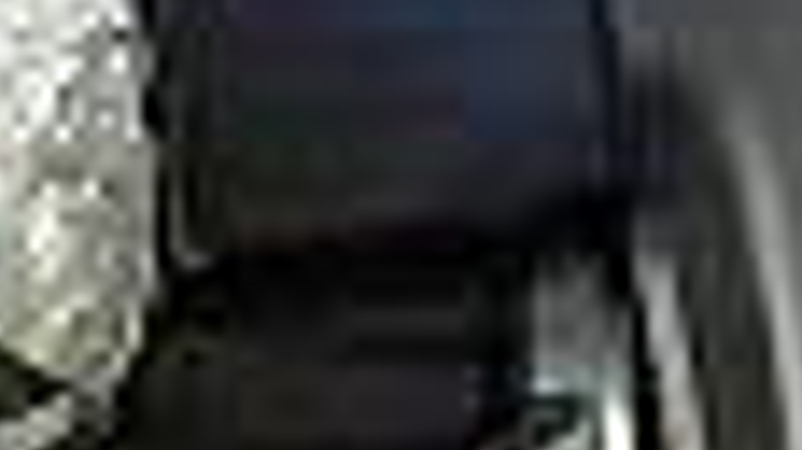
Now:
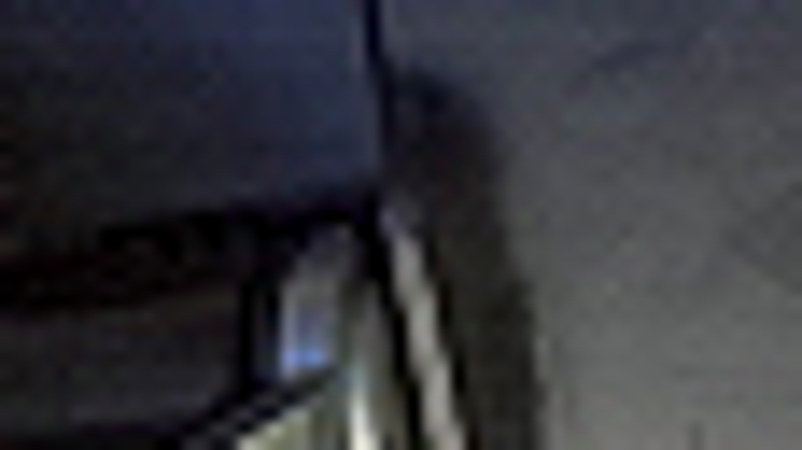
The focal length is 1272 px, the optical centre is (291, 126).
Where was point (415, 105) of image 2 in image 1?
[652, 118]
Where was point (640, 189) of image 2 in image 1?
out of view
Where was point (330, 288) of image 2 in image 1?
[580, 307]
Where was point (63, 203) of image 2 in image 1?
[261, 208]
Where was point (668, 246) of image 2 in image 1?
out of view
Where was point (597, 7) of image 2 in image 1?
out of view
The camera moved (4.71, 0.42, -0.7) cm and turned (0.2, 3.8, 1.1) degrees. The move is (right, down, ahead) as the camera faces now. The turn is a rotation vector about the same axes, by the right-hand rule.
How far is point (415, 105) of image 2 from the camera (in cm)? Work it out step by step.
Same point in image 1: (652, 118)
Lens distortion: small
With the camera's turn undone = (652, 118) rotated by (-0.2, -3.8, -1.1) degrees = (562, 117)
Disparity in x = 562 - 415 = 147 px
Pixels from centre = 562 - 291 = 271 px
Depth = (focal length * move right - pixels from centre * move ahead) / disparity = (1272 * 4.71 - 271 * (-0.7)) / 147 = (5991.12 - (-189.7)) / 147 = 6180.82 / 147 = 42.0 cm
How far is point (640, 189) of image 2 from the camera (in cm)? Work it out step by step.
Same point in image 1: out of view, so can't triangulate
Estimated depth ≈ 40.4 cm
